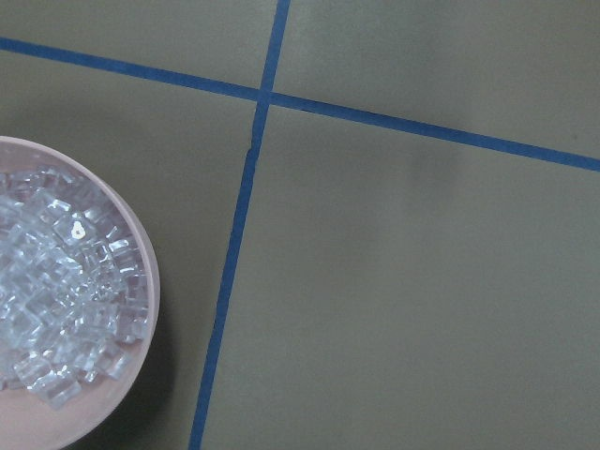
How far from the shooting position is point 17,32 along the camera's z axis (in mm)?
354

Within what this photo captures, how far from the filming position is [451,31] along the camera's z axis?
0.36 m

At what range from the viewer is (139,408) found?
1.188 feet

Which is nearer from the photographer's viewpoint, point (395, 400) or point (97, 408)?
point (97, 408)

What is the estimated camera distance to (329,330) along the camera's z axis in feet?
1.20

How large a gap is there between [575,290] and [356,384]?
0.663 feet

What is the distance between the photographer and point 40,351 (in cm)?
30.3

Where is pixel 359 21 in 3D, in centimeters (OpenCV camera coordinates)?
(4.8, -16.8, 35.8)

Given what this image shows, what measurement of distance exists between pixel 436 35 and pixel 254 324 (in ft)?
0.94

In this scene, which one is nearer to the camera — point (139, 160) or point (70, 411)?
point (70, 411)

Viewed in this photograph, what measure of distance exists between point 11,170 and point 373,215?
0.896 feet

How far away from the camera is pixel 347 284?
0.36 metres

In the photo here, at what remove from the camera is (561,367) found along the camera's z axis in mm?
369

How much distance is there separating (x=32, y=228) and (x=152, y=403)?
17.2cm

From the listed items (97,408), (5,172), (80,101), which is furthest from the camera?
(80,101)

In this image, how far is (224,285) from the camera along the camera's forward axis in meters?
0.36

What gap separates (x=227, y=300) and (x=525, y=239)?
10.08 inches

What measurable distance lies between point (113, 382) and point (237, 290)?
0.369 ft

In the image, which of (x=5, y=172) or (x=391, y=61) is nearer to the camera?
(x=5, y=172)

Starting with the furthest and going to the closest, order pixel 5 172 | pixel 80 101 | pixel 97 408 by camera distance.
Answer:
1. pixel 80 101
2. pixel 5 172
3. pixel 97 408

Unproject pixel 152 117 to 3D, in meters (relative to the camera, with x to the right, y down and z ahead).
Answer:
(-0.122, -0.087, 0.357)

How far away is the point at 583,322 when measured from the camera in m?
0.37

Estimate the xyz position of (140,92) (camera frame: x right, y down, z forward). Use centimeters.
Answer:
(-13.2, -10.8, 35.6)
